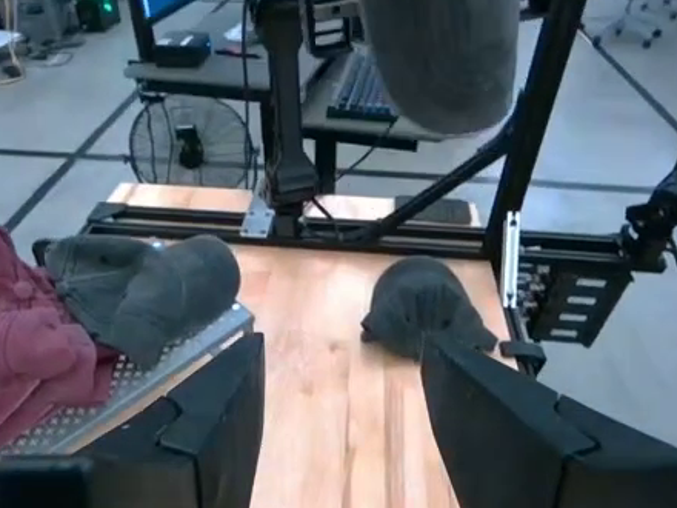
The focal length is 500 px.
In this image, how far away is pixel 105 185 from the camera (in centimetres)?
268.2

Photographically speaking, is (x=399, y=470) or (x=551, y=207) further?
(x=551, y=207)

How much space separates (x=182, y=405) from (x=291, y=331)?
696 mm

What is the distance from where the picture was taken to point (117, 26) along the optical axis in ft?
16.358

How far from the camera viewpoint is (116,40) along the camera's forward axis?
15.355 feet

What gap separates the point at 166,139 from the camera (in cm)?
217.4

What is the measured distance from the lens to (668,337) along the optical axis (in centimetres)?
200.6

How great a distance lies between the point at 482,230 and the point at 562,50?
0.365 meters

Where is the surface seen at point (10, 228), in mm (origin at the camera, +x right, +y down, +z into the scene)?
(-1647, -128, 2347)

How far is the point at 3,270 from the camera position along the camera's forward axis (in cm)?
44.8

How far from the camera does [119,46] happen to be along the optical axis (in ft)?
14.917

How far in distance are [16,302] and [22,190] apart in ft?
8.670

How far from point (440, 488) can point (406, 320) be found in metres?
0.233

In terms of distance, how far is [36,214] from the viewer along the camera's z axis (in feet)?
8.031

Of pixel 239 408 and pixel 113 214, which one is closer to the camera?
pixel 239 408

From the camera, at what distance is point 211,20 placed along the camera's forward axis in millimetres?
1501

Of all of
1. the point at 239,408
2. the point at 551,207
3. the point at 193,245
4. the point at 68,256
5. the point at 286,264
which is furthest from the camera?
the point at 551,207

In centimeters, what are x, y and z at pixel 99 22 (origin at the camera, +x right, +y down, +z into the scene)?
(-236.0, -228.4, 471.9)

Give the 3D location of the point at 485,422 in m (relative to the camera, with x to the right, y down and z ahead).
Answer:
(0.022, 0.026, 0.078)

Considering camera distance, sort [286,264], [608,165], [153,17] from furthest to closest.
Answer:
[608,165] → [153,17] → [286,264]

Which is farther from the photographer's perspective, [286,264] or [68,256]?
[286,264]

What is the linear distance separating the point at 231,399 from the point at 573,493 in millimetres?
45

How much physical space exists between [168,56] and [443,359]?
1.332m
